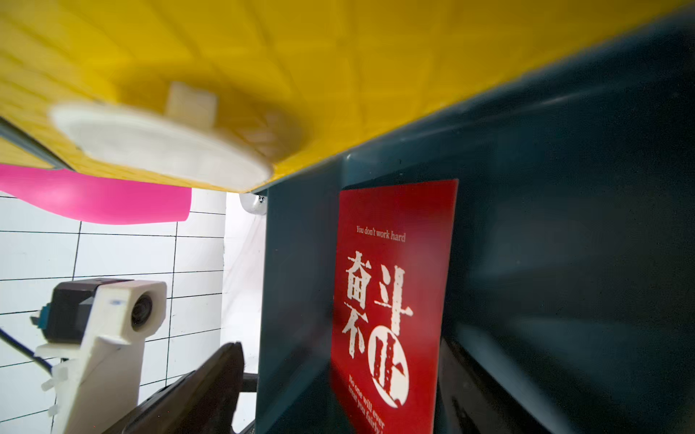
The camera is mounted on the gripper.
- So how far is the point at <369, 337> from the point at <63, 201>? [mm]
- About 237 millimeters.
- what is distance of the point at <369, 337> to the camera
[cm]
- About 13 centimeters.
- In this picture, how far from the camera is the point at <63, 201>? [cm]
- About 18 centimeters.
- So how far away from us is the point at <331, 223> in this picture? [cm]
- About 16 centimeters.
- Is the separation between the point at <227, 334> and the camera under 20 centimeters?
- No.
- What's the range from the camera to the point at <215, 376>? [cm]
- About 8 centimeters.
